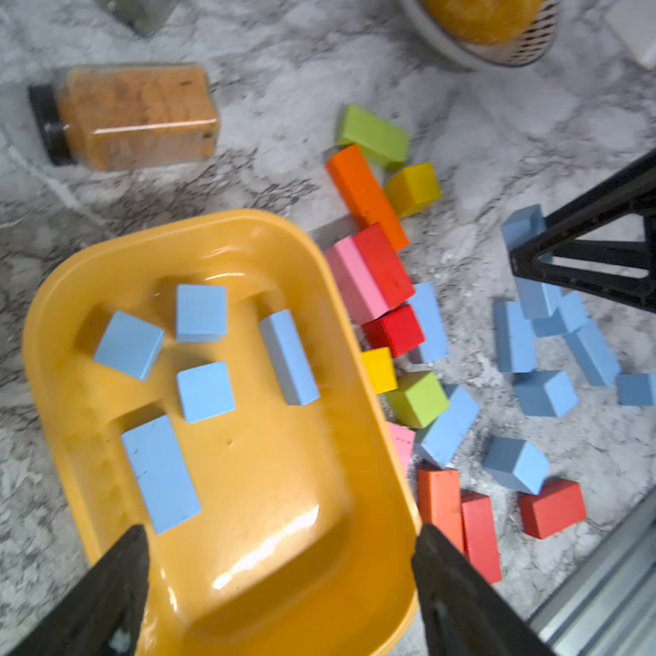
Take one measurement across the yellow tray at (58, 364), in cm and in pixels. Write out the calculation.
True span ≈ 16.3 cm
Opposite edges: (68, 503), (379, 406)
Apparent span = √((379 - 68)² + (503 - 406)²) = 326 px
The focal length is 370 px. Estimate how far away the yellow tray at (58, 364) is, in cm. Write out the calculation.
Depth = focal length · true span / apparent span = 370 · 16.3 / 326 = 18.5 cm
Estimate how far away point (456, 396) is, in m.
0.292
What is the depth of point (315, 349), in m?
0.248
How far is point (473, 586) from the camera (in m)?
0.071
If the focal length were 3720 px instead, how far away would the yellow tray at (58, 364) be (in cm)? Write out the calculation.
Depth = focal length · true span / apparent span = 3720 · 16.3 / 326 = 186.0 cm
